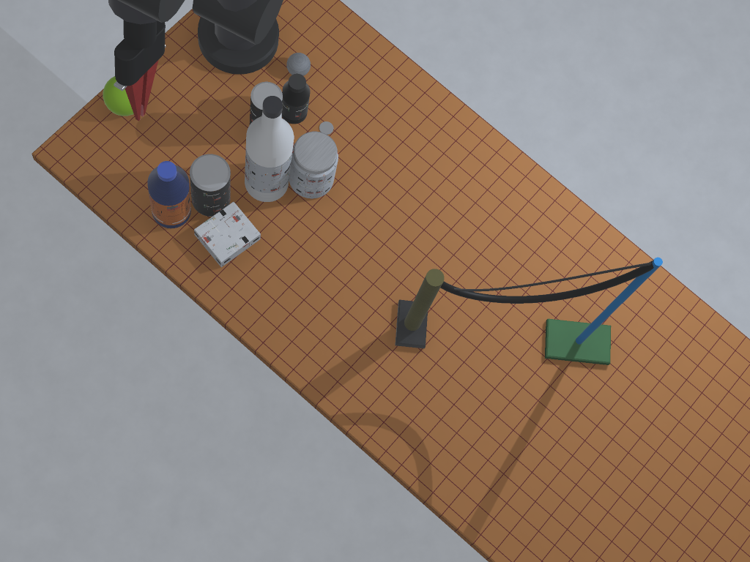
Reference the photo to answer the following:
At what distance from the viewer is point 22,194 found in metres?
2.878

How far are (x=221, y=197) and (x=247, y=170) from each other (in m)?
0.063

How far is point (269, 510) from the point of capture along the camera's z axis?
271.5cm

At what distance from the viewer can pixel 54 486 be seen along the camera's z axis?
8.794ft

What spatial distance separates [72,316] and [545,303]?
116.9 centimetres

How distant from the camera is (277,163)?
200.5cm

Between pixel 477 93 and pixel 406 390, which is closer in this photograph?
pixel 406 390

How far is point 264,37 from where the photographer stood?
2.155m

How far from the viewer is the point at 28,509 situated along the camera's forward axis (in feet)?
8.724

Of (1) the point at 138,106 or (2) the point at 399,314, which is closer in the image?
(1) the point at 138,106

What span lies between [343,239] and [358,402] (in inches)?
11.28

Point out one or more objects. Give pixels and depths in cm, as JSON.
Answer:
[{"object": "ball", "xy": [298, 64], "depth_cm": 220.0}, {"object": "bottle", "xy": [295, 99], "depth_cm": 212.6}]

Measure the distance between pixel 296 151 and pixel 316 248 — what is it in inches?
7.03

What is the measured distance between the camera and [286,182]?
212.4 cm

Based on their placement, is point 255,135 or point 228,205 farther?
point 228,205

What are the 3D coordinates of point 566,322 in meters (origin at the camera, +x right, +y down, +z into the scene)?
(0.327, 0.071, 2.133)

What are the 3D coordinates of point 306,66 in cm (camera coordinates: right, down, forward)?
(-12.1, -37.9, 220.7)

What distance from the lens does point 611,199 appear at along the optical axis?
9.982 ft
